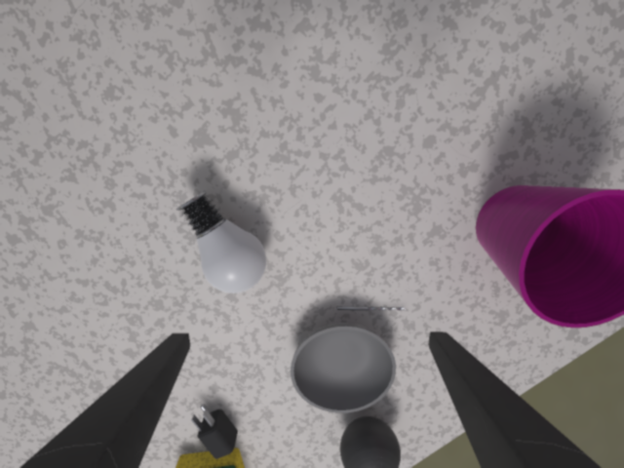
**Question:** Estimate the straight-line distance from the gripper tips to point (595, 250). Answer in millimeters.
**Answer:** 232 mm

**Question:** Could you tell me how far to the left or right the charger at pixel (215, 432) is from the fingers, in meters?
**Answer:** left 0.087 m

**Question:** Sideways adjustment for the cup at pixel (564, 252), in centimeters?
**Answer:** right 19.5 cm

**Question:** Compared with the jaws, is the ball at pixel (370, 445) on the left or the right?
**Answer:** right

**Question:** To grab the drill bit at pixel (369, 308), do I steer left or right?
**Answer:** right

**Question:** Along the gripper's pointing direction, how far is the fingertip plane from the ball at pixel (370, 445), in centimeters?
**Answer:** 11.4 cm

